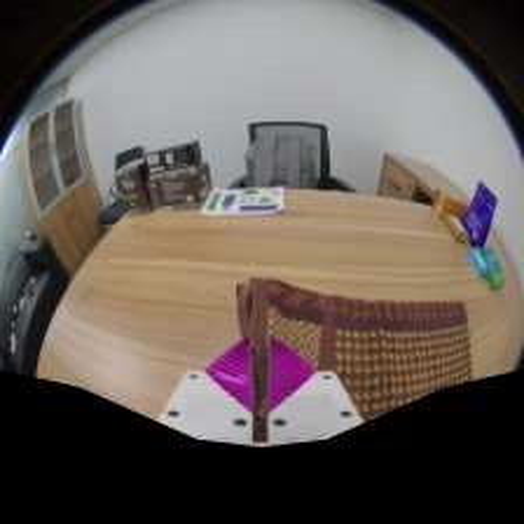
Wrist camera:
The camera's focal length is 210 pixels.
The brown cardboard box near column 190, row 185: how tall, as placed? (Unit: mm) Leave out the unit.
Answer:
101
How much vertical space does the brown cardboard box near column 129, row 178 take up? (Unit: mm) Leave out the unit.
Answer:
144
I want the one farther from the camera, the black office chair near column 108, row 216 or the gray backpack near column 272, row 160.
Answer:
black office chair
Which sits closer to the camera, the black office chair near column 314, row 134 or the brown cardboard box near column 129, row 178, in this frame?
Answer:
brown cardboard box
